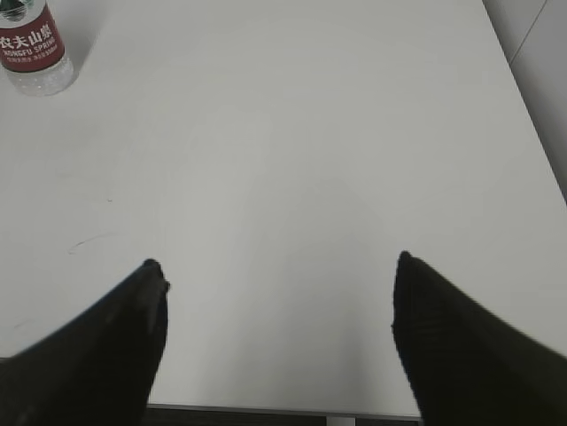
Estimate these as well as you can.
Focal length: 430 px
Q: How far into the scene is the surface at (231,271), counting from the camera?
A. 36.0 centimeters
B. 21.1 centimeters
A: A
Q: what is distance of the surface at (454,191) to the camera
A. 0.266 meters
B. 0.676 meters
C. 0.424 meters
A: C
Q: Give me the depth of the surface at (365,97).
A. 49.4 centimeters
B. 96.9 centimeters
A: A
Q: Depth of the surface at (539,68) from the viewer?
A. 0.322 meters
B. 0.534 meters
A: B
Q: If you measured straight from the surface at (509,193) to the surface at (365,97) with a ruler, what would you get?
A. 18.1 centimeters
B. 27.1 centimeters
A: A
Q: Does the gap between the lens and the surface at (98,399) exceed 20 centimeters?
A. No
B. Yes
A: A
